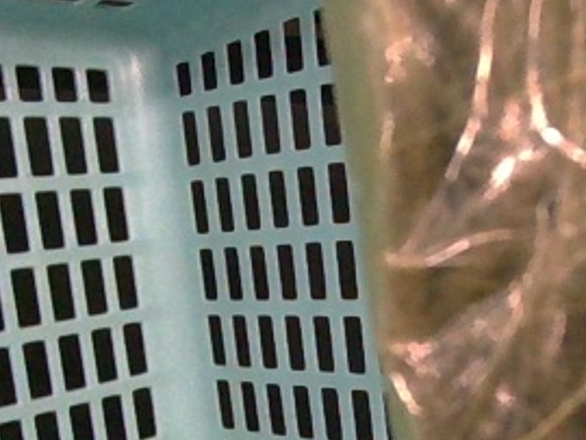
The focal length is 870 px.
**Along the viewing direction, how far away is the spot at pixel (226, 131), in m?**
0.334

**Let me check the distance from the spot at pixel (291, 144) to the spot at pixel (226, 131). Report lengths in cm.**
3.5

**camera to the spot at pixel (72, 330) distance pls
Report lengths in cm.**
34.5

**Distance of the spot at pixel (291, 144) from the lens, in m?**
0.309

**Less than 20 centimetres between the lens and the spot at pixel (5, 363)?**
No.

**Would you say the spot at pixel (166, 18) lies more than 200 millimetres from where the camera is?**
Yes.

